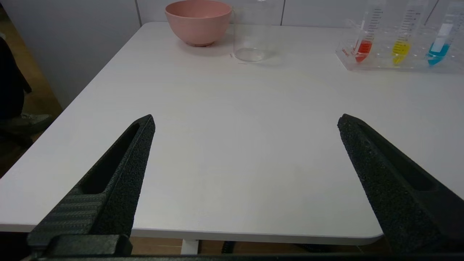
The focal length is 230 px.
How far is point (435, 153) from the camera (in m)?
0.306
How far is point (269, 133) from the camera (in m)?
0.332
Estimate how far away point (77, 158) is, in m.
0.296
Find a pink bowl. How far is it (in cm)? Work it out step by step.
Location: (208, 19)
Edges: (169, 23), (228, 23)
Apparent span = 228 - 169 = 59 px
Physical span ≈ 12.6 cm
Distance = focal length · physical span / apparent span = 230 · 12.6 / 59 = 49.1 cm
